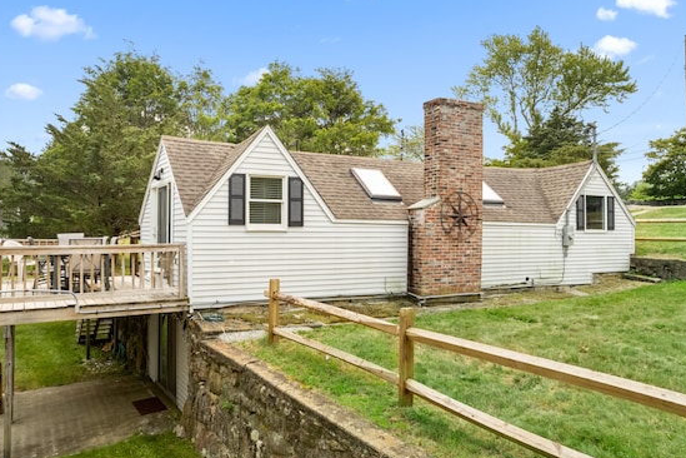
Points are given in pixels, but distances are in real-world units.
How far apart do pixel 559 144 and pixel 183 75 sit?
3050 cm

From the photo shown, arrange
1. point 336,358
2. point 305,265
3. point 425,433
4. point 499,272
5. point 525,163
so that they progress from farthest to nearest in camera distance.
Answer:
point 525,163 > point 499,272 > point 305,265 > point 336,358 > point 425,433

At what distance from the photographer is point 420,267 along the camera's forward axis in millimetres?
10461

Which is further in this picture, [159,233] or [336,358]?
[159,233]

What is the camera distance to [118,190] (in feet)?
68.6

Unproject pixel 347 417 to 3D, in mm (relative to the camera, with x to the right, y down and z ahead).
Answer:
(43, 1866, 4253)

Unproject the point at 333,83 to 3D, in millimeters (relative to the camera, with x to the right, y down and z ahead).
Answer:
(-785, -10888, 31480)

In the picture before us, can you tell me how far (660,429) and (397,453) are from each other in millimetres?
2525

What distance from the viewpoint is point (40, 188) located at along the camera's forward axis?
2038 centimetres

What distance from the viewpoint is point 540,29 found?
1383 inches

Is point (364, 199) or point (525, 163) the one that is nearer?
point (364, 199)

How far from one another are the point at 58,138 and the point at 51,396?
54.5 feet

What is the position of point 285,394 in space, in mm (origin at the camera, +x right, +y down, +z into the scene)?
(-684, 1947, 5000)

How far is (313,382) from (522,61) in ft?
123

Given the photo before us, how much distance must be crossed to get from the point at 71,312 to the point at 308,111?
2624 cm

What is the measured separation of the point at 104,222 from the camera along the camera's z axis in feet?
67.4

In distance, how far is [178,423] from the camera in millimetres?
9121

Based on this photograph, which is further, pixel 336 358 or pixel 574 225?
pixel 574 225

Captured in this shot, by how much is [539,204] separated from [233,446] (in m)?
11.3

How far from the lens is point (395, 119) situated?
109ft

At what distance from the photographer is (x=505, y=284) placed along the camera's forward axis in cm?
1199

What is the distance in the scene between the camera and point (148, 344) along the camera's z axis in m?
12.6

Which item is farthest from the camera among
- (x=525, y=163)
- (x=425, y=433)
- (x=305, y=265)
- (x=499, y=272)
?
(x=525, y=163)
